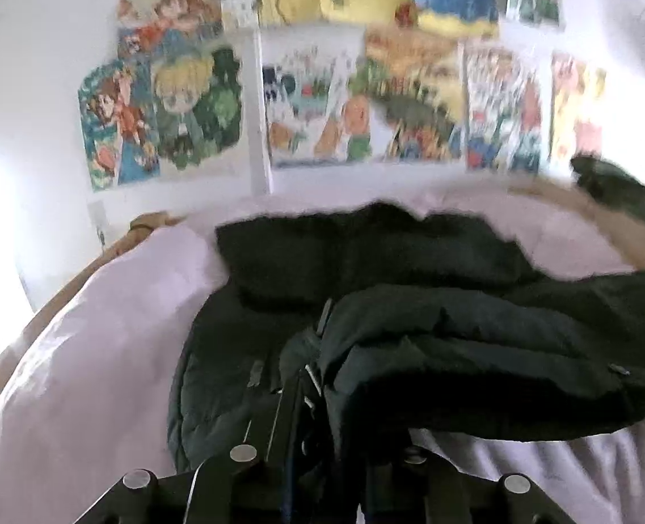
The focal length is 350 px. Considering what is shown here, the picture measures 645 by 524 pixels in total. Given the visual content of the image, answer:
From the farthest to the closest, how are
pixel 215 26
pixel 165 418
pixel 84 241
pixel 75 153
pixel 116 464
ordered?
pixel 84 241, pixel 75 153, pixel 215 26, pixel 165 418, pixel 116 464

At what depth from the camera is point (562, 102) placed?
0.817m

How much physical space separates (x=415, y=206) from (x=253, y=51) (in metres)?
0.562

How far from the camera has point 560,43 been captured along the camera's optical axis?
733 millimetres

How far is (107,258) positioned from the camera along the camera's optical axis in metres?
0.661

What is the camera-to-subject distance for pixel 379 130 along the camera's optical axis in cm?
86.0

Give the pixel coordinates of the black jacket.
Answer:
(437, 333)

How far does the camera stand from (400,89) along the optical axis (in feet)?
2.671

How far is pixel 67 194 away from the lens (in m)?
0.859

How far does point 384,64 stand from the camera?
0.786 m

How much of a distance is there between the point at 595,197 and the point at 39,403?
1.006 metres

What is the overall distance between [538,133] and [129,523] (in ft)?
3.805

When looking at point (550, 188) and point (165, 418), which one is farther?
point (550, 188)

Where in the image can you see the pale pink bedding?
(57, 396)

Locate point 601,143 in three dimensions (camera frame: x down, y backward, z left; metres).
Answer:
(-0.437, -0.864, -0.951)

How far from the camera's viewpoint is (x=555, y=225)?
1.985 ft

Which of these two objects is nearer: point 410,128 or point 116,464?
point 116,464

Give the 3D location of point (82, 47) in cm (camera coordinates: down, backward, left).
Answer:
(-63.8, -68.1, 68.0)

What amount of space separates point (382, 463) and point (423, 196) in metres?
0.840
